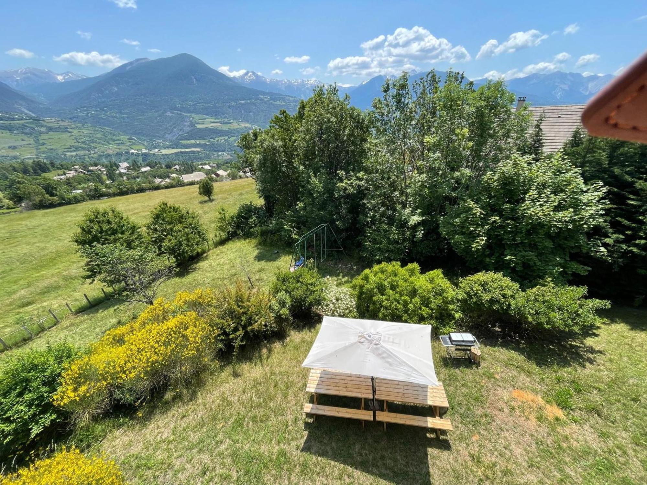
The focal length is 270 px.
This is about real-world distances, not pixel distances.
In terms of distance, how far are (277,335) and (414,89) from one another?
1666 cm

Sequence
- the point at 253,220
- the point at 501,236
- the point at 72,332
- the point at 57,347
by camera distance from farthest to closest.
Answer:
the point at 253,220
the point at 72,332
the point at 501,236
the point at 57,347

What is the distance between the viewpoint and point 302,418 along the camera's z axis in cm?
888

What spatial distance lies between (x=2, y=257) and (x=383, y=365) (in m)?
42.6

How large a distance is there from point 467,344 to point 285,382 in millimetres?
6836

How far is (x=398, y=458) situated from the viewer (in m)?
7.77

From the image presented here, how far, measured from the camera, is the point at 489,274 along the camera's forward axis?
11570 mm

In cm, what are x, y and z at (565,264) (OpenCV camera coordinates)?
(1092, 101, 1221)

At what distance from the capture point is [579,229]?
12.1m

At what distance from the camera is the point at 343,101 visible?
19.8m

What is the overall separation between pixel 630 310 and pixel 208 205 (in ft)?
130

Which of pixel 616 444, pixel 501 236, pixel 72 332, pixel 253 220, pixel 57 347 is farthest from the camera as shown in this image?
pixel 253 220

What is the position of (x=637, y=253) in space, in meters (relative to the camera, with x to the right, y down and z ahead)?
(13.97, 0.50, 12.06)

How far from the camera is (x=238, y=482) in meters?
7.41

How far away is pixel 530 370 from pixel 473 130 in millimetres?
12178

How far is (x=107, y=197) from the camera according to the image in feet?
180

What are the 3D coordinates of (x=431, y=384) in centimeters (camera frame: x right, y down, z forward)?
(278, 366, 697)

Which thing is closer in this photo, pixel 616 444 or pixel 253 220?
pixel 616 444

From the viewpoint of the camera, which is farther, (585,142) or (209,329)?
(585,142)

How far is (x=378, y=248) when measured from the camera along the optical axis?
16.3m

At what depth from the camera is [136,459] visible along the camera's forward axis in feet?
26.3

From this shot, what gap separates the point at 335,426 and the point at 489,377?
567 centimetres

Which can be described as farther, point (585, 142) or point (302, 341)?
point (585, 142)
